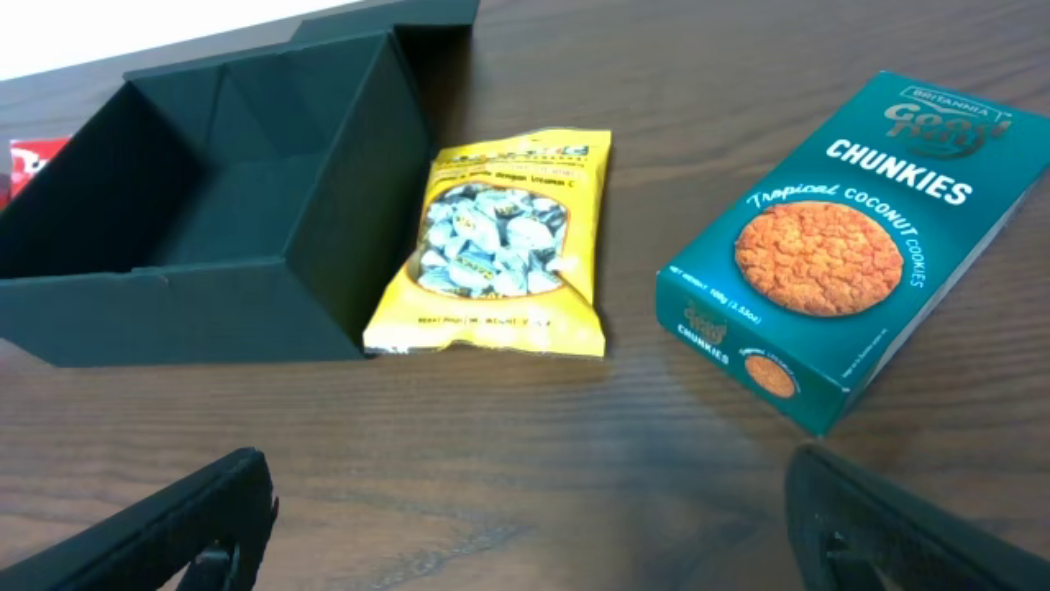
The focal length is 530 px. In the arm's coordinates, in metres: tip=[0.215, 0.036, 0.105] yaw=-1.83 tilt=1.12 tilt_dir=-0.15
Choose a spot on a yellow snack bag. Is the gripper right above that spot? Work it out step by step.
Yellow snack bag: at (489, 288)
Going straight down, the gripper lands: below the image
Error right in the image: about -0.036 m
Error up in the image: about 0.126 m
Image right, in the arm's axes = (cos(yaw), sin(yaw)) = (cos(-1.83), sin(-1.83)) = (-0.256, -0.967)
Image up, in the arm's axes = (-sin(yaw), cos(yaw)) = (0.967, -0.256)
Move = error right * image right + error up * image up = -0.036 * (-0.256, -0.967) + 0.126 * (0.967, -0.256) = (0.131, 0.003) m
Target = tip + move = (0.215, 0.036) + (0.131, 0.003) = (0.346, 0.039) m
Length of the move = sqrt(0.131^2 + 0.003^2) = 0.131 m
Lined up (within 0.02 m)? 0.131 >= 0.02, so no
